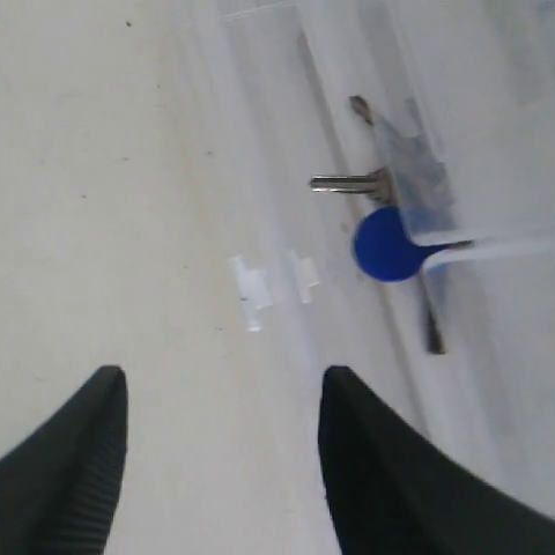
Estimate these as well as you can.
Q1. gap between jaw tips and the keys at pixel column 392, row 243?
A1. Roughly 147 millimeters

